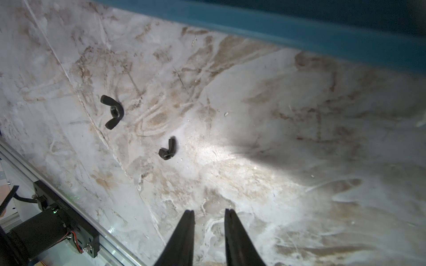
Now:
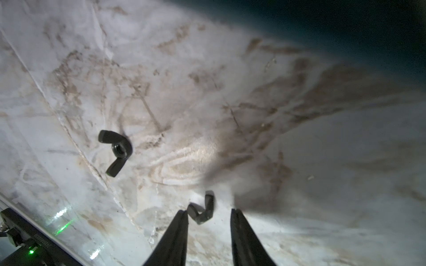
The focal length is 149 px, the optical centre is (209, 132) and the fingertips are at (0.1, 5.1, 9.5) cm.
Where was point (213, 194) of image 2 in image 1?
[174, 138]
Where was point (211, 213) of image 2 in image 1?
[174, 153]
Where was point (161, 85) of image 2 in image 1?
[138, 62]
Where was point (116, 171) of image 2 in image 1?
[112, 126]
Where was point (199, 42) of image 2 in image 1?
[157, 33]
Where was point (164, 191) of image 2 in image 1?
[145, 142]
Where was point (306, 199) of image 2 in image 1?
[227, 130]
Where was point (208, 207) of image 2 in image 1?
[171, 148]
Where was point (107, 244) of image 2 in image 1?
[109, 199]
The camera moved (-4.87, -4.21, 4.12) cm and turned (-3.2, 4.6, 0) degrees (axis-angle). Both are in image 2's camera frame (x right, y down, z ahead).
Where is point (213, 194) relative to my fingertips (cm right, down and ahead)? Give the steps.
Same point in image 1: (174, 138)
Lens distortion: small
Without the rotation = (174, 138) rotated by (3.2, -4.6, 0) degrees = (161, 130)
Shift in y = 130 - 194 = -64 px
Pixels from centre = 130 - 132 = -2 px
Depth = (focal length * move down - pixels from centre * move ahead) / shift = (149 * (-4.21) - (-2) * 4.12) / (-64) = (-627.29 - (-8.24)) / (-64) = -619.05 / (-64) = 9.7 cm
Right of the camera ~ 0.2 cm
Down from the camera ~ 3.8 cm
Offset = (right, down, depth) - fingertips = (0.2, 3.8, 9.7) - (0.1, 5.1, 9.5) = (0.1, -1.3, 0.2) cm
Between the fingers? maybe
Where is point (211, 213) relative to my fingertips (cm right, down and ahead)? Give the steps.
Same point in image 1: (174, 153)
Lens distortion: small
Without the rotation = (174, 153) rotated by (3.2, -4.6, 0) degrees = (161, 145)
Shift in y = 145 - 213 = -68 px
Pixels from centre = 145 - 132 = 13 px
Depth = (focal length * move down - pixels from centre * move ahead) / shift = (149 * (-4.21) - 13 * 4.12) / (-68) = (-627.29 - 53.56) / (-68) = -680.85 / (-68) = 10.0 cm
Right of the camera ~ 0.1 cm
Down from the camera ~ 5.1 cm
Offset = (right, down, depth) - fingertips = (0.1, 5.1, 10.0) - (0.1, 5.1, 9.5) = (0.0, 0.0, 0.5) cm
Between the fingers? yes
